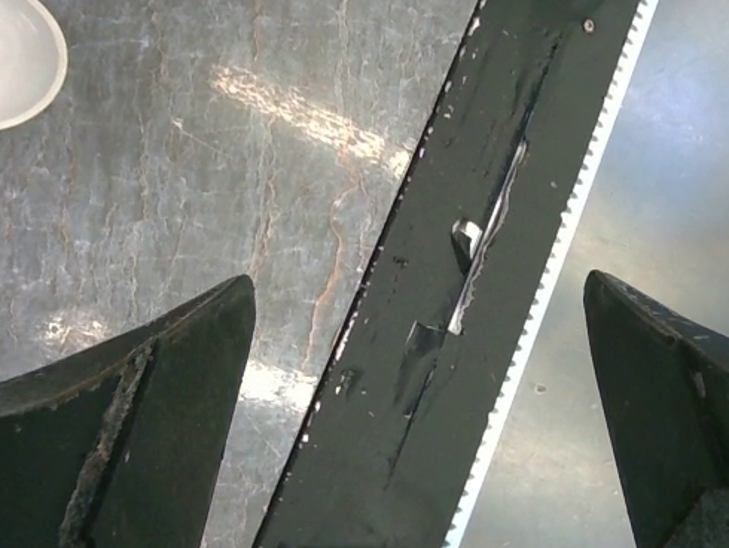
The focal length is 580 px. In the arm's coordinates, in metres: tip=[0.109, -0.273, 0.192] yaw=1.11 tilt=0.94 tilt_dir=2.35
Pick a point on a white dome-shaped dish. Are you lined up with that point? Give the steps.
White dome-shaped dish: pixel (2, 39)
Where the gripper would land if lowered straight down: (283, 243)
Gap right in the picture ≈ -0.122 m
Gap up in the picture ≈ 0.091 m
Picture right, in the arm's axes = (cos(yaw), sin(yaw)) = (cos(1.11), sin(1.11)) = (0.445, 0.896)
Picture up, in the arm's axes = (-sin(yaw), cos(yaw)) = (-0.896, 0.445)
Move = gap right × picture right + gap up × picture up = -0.122 × (0.445, 0.896) + 0.091 × (-0.896, 0.445) = (-0.136, -0.069) m
Goal = tip + move = (0.109, -0.273) + (-0.136, -0.069) = (-0.027, -0.342) m
Length of the move = √((-0.136)² + (-0.069)²) = 0.153 m
Lined up (within 0.02 m)? 0.153 ≥ 0.02, so no
